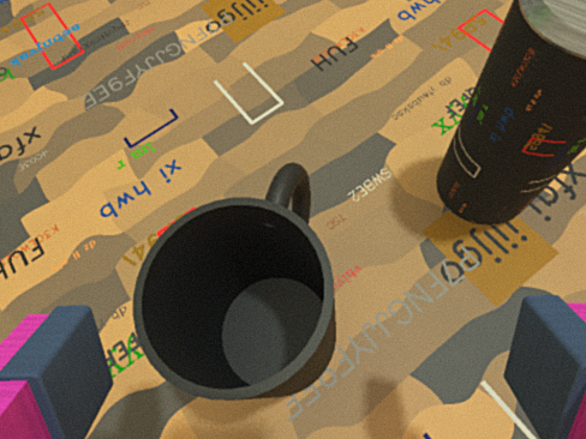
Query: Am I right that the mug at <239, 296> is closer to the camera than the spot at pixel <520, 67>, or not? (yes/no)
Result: No.
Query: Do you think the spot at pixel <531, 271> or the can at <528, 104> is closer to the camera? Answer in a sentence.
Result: Checking the spot at pixel <531, 271> against the can at <528, 104>, the one with less depth is the can at <528, 104>.
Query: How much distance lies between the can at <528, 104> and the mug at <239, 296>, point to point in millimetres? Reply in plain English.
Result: Straight-line distance, the can at <528, 104> to the mug at <239, 296>: 168 mm.
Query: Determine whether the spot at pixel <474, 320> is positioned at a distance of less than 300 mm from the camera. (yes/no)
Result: Yes.
